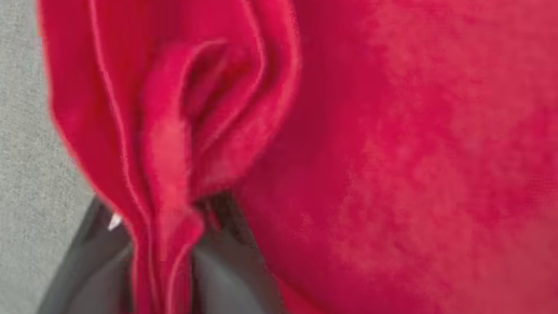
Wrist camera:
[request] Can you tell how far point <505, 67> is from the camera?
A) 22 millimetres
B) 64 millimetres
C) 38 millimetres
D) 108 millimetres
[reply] D)
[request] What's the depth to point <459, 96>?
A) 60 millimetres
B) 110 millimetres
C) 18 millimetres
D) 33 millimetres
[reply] B)
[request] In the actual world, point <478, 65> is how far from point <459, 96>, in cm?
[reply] 0.7 centimetres
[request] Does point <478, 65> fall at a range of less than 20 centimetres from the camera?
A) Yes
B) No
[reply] A)
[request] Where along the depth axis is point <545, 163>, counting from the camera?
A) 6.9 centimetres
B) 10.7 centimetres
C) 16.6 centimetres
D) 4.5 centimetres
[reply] B)
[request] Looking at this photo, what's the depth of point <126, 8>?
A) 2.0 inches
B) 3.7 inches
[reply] B)
